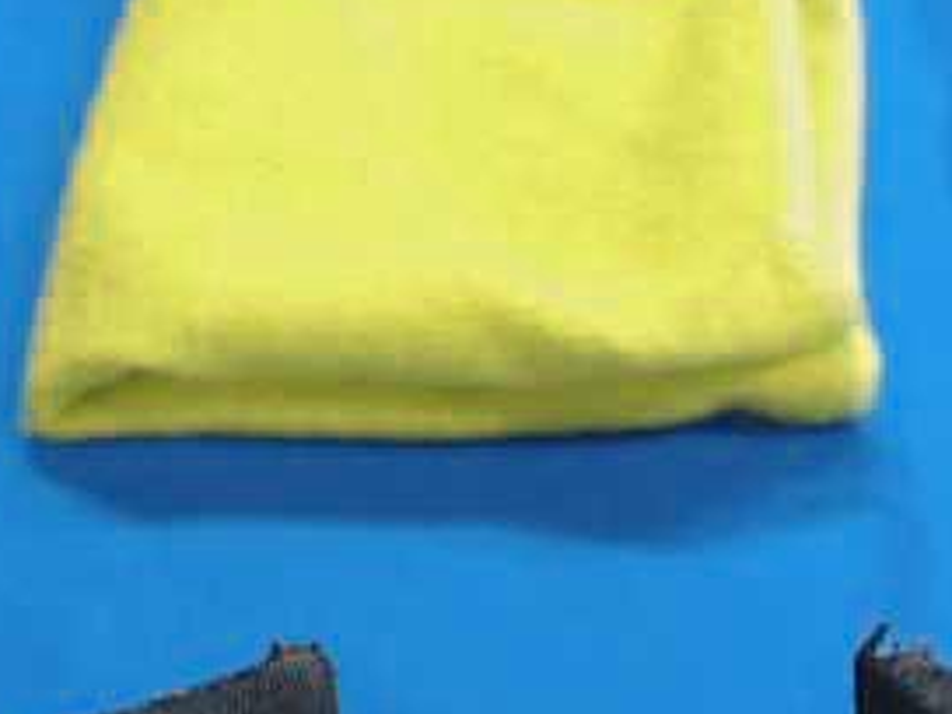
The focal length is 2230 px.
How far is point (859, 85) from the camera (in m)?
0.42
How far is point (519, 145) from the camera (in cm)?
40.9
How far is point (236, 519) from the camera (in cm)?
38.6
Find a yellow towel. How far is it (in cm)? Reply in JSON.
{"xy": [428, 169], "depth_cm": 40.3}
